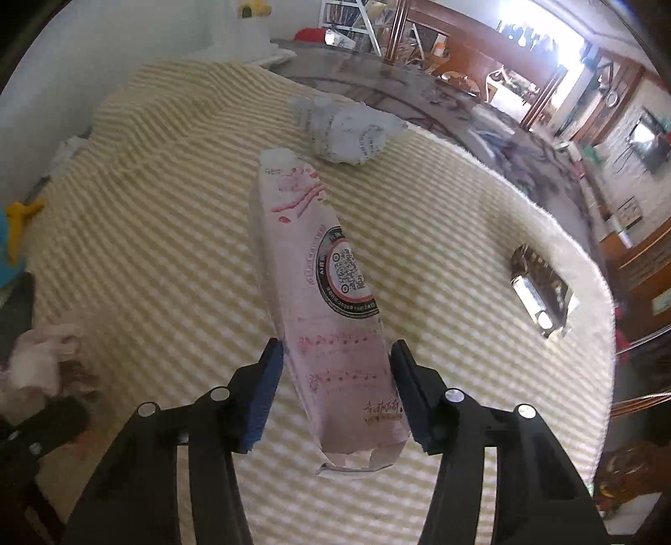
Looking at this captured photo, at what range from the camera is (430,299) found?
0.142 meters

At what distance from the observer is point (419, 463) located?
0.338ft

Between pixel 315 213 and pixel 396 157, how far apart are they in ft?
0.403

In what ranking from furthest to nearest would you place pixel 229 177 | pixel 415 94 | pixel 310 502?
pixel 415 94, pixel 229 177, pixel 310 502

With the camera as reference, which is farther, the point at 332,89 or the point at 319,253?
the point at 332,89

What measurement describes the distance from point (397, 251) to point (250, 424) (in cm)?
12.3

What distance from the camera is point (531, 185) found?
232mm

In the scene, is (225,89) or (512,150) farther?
(512,150)

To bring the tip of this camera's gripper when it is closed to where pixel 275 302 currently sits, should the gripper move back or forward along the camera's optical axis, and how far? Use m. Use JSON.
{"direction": "back", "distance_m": 0.022}

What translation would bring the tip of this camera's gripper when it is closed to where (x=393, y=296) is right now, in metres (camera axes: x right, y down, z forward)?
(0.030, -0.029, 0.010)

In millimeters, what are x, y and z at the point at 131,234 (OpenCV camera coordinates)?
(-135, -33, 128)

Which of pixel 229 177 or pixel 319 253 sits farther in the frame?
pixel 229 177

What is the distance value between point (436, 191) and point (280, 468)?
0.208m

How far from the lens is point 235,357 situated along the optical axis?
0.371 ft

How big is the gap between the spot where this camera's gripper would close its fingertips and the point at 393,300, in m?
0.042

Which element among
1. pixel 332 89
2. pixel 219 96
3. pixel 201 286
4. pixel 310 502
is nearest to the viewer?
pixel 310 502

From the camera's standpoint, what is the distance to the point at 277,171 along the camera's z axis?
12.1 cm

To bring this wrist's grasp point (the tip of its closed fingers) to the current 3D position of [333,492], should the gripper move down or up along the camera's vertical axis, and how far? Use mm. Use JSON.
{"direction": "down", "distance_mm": 63}

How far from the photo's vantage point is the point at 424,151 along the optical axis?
8.08 inches

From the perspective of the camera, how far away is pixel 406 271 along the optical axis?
148 mm

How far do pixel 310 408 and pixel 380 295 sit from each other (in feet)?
0.232

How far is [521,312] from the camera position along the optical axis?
0.492 ft

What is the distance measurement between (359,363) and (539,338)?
0.490 ft

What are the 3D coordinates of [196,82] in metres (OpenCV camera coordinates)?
(-0.158, -0.227, 0.192)

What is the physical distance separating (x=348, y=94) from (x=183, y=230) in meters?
0.235

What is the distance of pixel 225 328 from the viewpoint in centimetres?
11.8

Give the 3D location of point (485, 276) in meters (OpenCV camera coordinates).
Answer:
(0.102, -0.005, 0.157)
